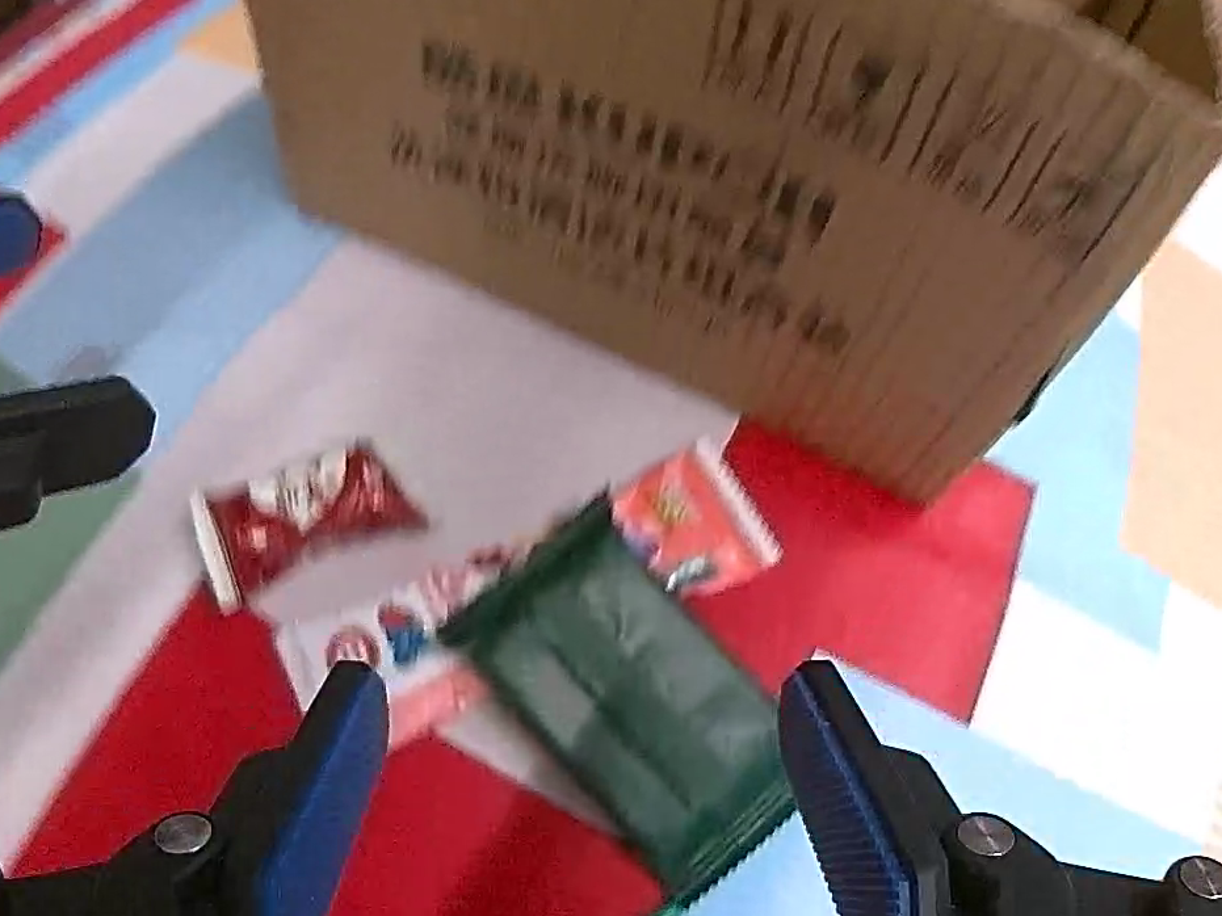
[INFO] true distance the dark green snack packet near (582, 641) to the cardboard box near (822, 96): 125 mm.
[INFO] deeper of the dark green snack packet and the cardboard box near (822, 96): The dark green snack packet.
[INFO] breadth of the dark green snack packet: 45 mm.
